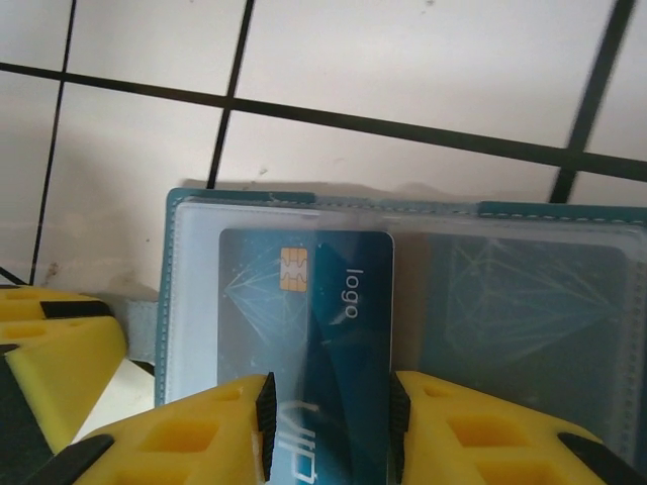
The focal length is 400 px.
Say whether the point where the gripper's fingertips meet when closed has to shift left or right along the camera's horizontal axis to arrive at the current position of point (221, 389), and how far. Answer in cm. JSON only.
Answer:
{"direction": "left", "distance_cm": 2.3}

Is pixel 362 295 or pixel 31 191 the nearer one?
pixel 362 295

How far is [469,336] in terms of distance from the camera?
9.0cm

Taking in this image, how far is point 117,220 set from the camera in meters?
0.157

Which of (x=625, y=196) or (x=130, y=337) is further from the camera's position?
(x=130, y=337)

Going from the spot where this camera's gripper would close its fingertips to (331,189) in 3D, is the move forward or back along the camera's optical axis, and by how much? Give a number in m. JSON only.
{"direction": "forward", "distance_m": 0.019}

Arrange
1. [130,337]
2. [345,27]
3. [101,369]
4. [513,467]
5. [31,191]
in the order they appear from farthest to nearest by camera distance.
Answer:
[31,191] > [130,337] > [101,369] > [345,27] > [513,467]

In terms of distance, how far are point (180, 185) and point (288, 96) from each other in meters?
0.051

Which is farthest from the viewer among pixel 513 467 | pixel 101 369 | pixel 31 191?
pixel 31 191

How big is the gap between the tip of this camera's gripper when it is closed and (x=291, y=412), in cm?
1.6

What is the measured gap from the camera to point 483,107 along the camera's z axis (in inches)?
3.67

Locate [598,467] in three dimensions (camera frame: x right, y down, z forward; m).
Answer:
(0.038, 0.030, 0.054)

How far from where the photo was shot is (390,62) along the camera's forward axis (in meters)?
0.104

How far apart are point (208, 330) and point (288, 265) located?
0.036m

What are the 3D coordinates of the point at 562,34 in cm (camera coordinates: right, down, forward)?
(5.2, -4.6, 8.5)

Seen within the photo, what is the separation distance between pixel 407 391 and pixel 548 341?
1.26 inches

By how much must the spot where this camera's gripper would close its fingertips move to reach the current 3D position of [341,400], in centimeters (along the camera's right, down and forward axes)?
(0.2, 0.3, 0.3)

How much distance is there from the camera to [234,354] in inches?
4.46

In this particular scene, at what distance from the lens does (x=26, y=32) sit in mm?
189

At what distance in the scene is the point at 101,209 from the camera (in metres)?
0.163

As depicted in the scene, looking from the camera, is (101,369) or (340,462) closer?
(340,462)

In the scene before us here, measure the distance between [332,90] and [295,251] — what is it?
1.85 inches

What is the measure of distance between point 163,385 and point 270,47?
11.2 cm

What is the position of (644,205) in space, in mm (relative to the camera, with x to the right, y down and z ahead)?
(64, -8, 79)

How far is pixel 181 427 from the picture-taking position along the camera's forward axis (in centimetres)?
7.1

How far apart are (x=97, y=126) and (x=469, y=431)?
17.2 cm

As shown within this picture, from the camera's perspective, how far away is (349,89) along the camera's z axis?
110 millimetres
